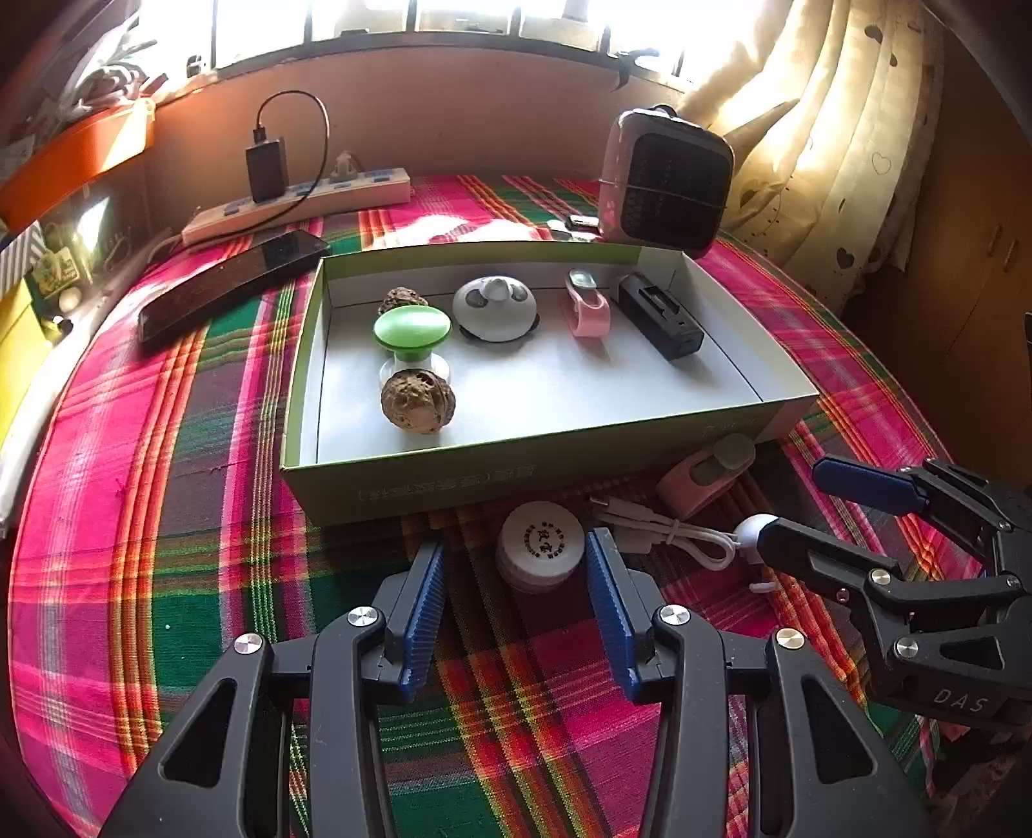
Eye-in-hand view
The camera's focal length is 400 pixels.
**Question:** If a flash went off at the camera, which object would its light reach last, the grey-white domed gadget or the power strip?
**Answer:** The power strip

**Question:** When adding a border on one side to centre the phone, which side gets the border, right or left?
**Answer:** Left

**Question:** Suppose a depth sensor read the power strip as exactly as far away as the phone, and the reading for the phone was accurate. Was the reading for the power strip too high or too low?
**Answer:** Too low

**Question:** Which border of the frame, right or left, lies furthest from the phone?
**Answer:** Right

